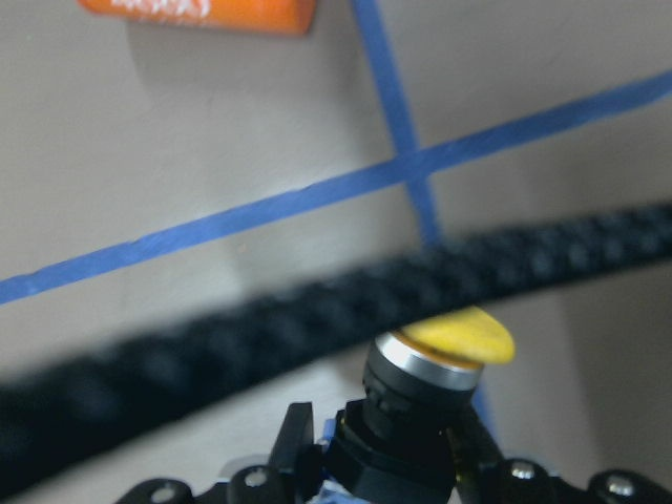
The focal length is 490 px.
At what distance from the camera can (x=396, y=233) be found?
0.653 feet

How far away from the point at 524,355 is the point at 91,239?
0.19 meters

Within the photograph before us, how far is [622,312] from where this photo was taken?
195 mm

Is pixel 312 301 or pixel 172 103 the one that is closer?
pixel 312 301

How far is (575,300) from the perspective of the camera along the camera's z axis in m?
0.20

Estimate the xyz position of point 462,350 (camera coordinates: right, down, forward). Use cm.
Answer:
(3.2, 2.5, 12.5)

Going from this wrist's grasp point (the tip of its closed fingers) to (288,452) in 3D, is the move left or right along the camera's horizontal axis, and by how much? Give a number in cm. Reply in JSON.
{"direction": "left", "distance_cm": 2.5}

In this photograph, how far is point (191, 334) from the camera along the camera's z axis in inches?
6.62

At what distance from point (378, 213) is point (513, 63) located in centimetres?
7.8

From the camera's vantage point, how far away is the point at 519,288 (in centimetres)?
19.5

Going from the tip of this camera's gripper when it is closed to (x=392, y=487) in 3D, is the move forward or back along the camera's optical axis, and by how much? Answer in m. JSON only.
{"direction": "back", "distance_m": 0.039}

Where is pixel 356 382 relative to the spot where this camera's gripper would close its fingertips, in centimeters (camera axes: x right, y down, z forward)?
(-0.5, -0.3, 4.5)

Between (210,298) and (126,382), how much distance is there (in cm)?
6.0

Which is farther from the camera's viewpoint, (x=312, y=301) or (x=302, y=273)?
(x=302, y=273)

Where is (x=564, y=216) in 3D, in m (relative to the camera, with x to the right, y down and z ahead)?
(0.089, -0.015, 0.193)

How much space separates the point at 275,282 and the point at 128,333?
69 millimetres

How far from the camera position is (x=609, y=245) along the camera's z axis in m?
0.19

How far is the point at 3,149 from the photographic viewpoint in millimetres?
209

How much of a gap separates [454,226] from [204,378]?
111 mm

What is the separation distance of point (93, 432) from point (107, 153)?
11.9 centimetres

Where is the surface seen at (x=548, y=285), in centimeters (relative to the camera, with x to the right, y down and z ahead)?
(8.4, 1.3, 19.6)

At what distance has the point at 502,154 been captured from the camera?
0.633 ft

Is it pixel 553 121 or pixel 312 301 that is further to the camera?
pixel 553 121

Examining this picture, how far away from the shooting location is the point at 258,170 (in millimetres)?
201

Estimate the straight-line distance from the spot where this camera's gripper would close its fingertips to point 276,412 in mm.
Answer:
64
